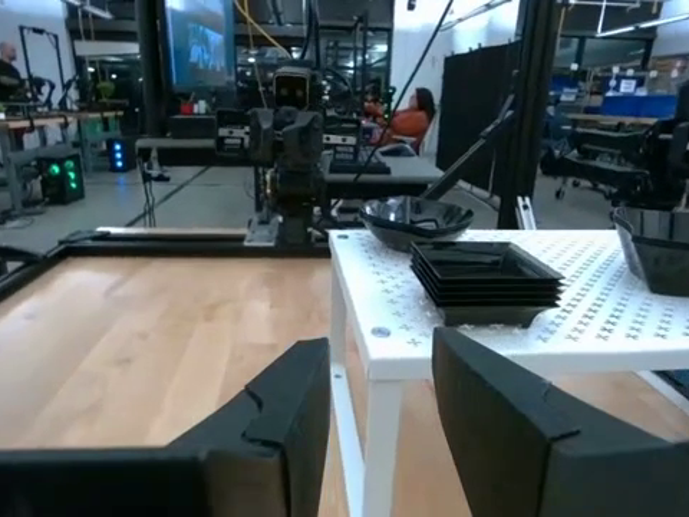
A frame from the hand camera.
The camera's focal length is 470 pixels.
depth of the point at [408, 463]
roughly 334 mm
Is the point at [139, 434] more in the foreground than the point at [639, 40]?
yes
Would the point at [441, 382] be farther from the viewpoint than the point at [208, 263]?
no
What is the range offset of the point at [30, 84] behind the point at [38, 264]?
roughly 3672 mm
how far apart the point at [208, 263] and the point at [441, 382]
roughly 666 mm
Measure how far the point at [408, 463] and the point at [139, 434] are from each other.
roughly 205 mm
